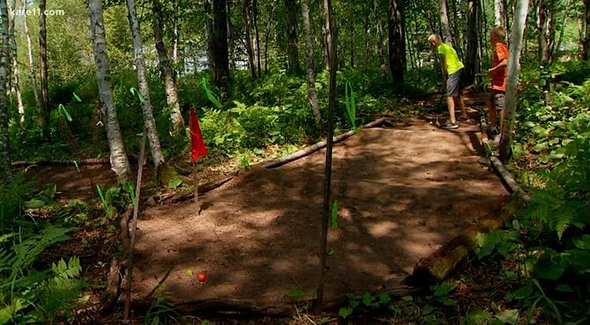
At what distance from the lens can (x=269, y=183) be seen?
6.34 metres

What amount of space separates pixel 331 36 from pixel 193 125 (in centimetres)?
283

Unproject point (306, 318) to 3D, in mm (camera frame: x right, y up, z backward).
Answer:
(87, -1206, -3297)

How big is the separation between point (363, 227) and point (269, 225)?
1109mm

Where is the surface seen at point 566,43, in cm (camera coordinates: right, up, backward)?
(2566, 1125, -4006)

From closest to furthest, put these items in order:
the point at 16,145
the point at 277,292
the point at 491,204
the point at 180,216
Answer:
the point at 277,292
the point at 491,204
the point at 180,216
the point at 16,145

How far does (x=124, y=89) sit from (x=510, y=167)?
1242 centimetres

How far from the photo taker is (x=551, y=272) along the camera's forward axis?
9.02ft

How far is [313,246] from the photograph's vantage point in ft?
14.7

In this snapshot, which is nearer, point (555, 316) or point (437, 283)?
point (555, 316)

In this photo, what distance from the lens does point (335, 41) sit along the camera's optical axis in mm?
2594

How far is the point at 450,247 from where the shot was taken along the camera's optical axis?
12.1 ft

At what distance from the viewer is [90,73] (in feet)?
62.2

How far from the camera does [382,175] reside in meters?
6.80

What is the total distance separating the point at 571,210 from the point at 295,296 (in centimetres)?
208

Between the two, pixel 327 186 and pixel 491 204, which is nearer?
pixel 327 186

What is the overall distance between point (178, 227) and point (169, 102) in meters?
5.37

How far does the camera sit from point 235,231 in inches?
194

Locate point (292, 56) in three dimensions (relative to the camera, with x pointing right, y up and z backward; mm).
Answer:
(-99, 3865, -15484)

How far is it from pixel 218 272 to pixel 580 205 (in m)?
3.03

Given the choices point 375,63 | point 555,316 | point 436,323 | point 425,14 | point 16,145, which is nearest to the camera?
point 555,316

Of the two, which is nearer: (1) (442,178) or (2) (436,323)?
(2) (436,323)

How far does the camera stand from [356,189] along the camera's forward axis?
231 inches
